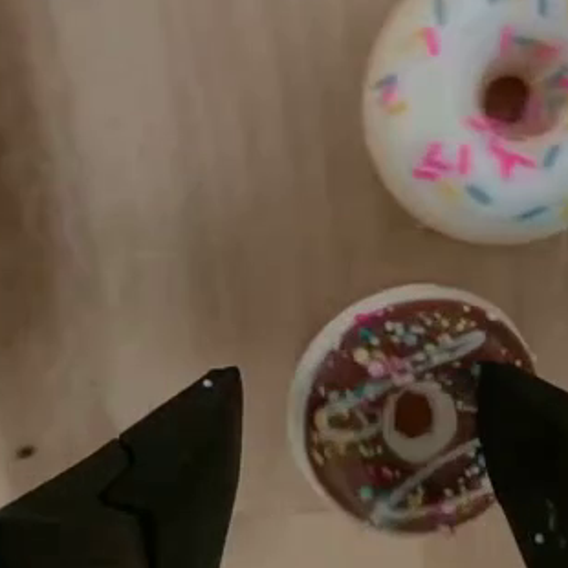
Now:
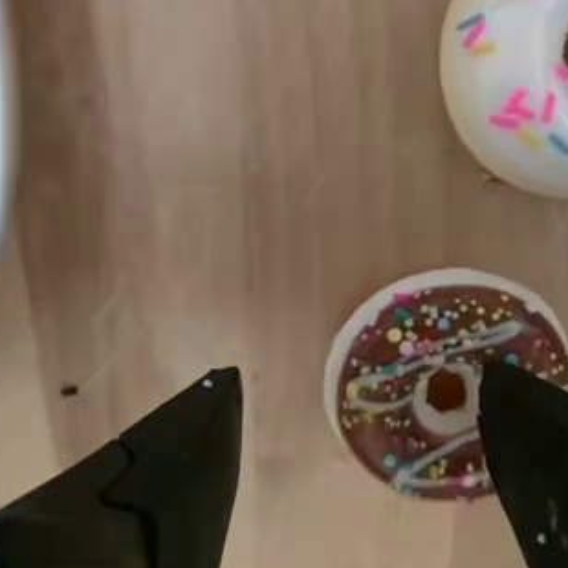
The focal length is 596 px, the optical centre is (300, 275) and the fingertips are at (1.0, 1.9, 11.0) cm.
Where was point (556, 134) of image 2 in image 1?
[474, 185]
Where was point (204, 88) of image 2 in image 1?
[144, 154]
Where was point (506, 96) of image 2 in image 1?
[423, 150]
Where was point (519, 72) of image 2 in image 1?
[433, 127]
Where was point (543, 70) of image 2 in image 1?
[456, 124]
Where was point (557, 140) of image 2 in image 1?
[476, 190]
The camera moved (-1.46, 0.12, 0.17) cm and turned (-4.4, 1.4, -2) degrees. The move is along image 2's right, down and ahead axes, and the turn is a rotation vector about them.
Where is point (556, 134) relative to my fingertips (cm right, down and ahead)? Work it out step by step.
Same point in image 1: (474, 185)
Lens distortion: small
With the camera's turn undone = (474, 185) rotated by (4.4, -1.4, 2) degrees = (465, 144)
Shift in x = 465 - 556 = -91 px
Pixels from centre = 465 - 300 = 165 px
Depth = (focal length × move right - pixels from centre × move ahead) / shift = (596 × (-1.46) - 165 × 0.17) / (-91) = (-870.16 - 28.05) / (-91) = -898.21 / (-91) = 9.9 cm
Right of the camera = (x - centre x) × depth / focal length = (556 - 300) × 9.9 / 596 = 4.3 cm
Down from the camera = (y - centre y) × depth / focal length = (134 - 275) × 9.9 / 596 = -2.3 cm
Offset = (right, down, depth) - fingertips = (4.3, -2.3, 9.9) - (1.0, 1.9, 11.0) = (3.3, -4.2, -1.1) cm
Between the fingers? no
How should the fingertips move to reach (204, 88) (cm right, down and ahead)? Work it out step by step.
Same point in image 1: (144, 154)
Lens distortion: small
With the camera's turn undone = (144, 154) rotated by (4.4, -1.4, 2) degrees = (130, 99)
Shift in x = 130 - 204 = -74 px
Pixels from centre = 130 - 300 = -170 px
Depth = (focal length × move right - pixels from centre × move ahead) / shift = (596 × (-1.46) - (-170) × 0.17) / (-74) = (-870.16 - (-28.9)) / (-74) = -841.26 / (-74) = 11.4 cm
Right of the camera = (x - centre x) × depth / focal length = (204 - 300) × 11.4 / 596 = -1.8 cm
Down from the camera = (y - centre y) × depth / focal length = (88 - 275) × 11.4 / 596 = -3.6 cm
Offset = (right, down, depth) - fingertips = (-1.8, -3.6, 11.4) - (1.0, 1.9, 11.0) = (-2.8, -5.5, 0.4) cm
Between the fingers? no
